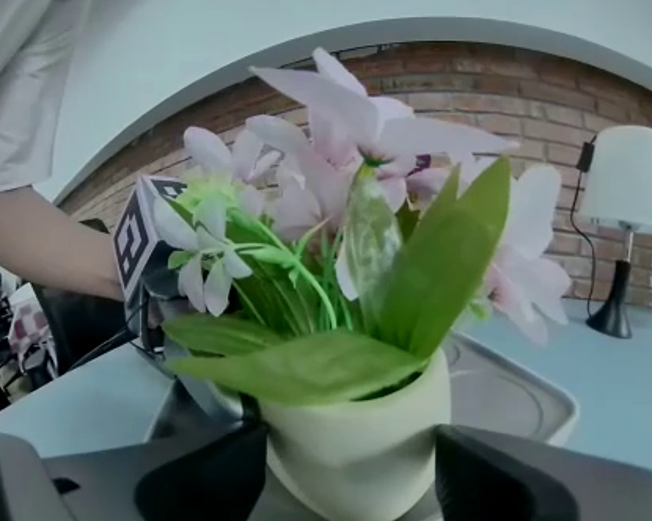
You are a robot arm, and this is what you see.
the cream pot at x=357, y=455 distance from viewpoint ... 6 cm.
viewer distance to the point at x=272, y=507 ... 9 cm.
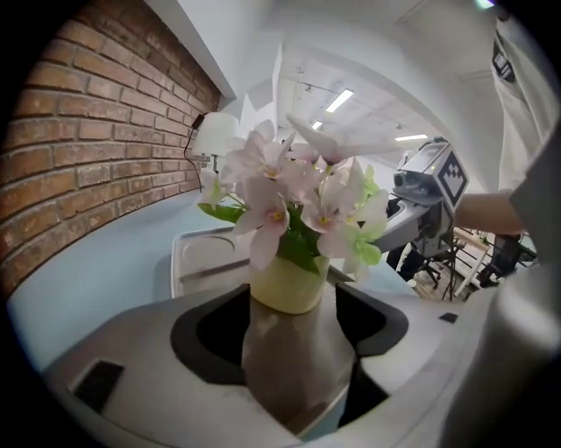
the point at x=187, y=122 distance from viewpoint ... 47 cm.
viewer distance to the point at x=195, y=237 ... 23 cm.
